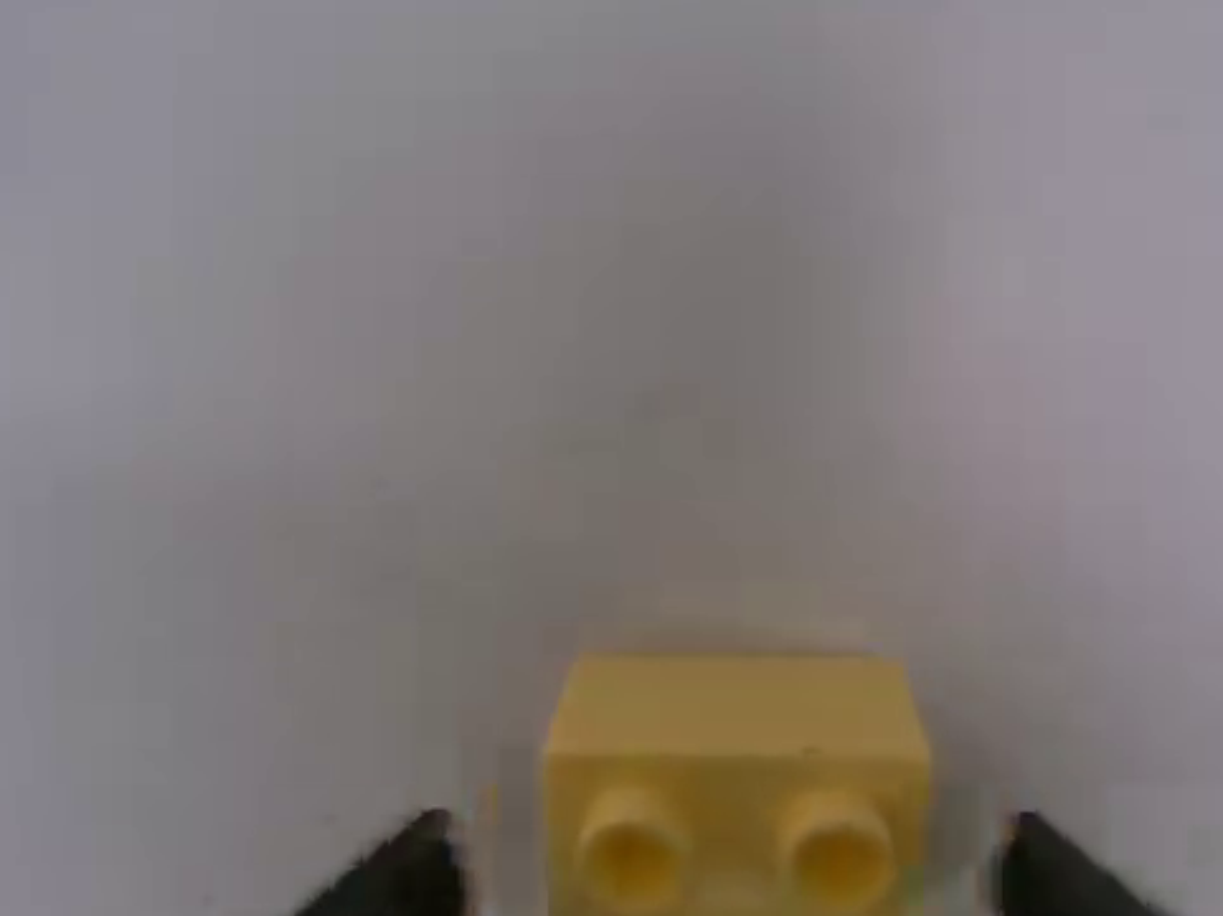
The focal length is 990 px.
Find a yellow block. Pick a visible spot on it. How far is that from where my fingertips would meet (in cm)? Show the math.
Where the fingertips would meet: pixel (727, 869), depth ≈ 9.5 cm
Yellow block: pixel (737, 803), depth ≈ 7.8 cm
Ahead = object depth - fingertip depth = 7.8 - 9.5 = -1.7 cm
Right of the fingertips ≈ 0.1 cm
Down from the fingertips ≈ -1.1 cm
Total distance = sqrt(ahead^2 + right^2 + down^2) = sqrt((-1.7)^2 + 0.1^2 + (-1.1)^2) = 2.0 cm
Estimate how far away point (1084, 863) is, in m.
0.08
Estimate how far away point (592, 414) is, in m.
0.09
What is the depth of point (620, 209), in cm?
8.7
